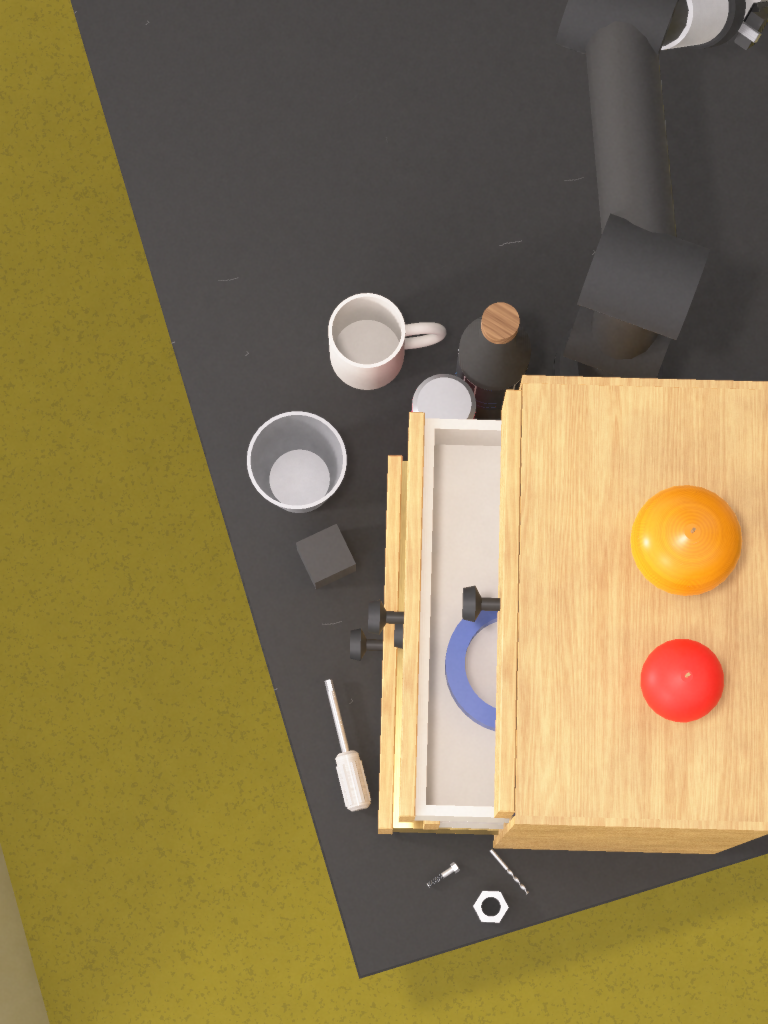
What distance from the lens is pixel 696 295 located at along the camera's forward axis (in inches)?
89.52

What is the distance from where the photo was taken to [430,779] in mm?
2017

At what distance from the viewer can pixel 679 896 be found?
2.894 m

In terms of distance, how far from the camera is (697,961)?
2.881 m

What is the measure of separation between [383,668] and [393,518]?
127 mm

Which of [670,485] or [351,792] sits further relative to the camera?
[351,792]

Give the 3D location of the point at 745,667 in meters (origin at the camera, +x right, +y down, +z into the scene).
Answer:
(0.264, 0.113, 1.865)

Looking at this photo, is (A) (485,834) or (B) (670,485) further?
(A) (485,834)

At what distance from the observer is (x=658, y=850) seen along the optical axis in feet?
7.056

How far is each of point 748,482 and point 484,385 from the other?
313 mm

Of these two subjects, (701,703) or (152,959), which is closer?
(701,703)

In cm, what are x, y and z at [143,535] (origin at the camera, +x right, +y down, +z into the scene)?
(-27.9, 2.7, 296.7)

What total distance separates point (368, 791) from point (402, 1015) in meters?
0.764

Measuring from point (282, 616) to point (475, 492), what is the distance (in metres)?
0.253

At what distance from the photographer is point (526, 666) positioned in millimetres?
1865

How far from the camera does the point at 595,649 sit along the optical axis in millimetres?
1867

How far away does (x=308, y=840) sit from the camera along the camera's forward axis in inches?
114.33
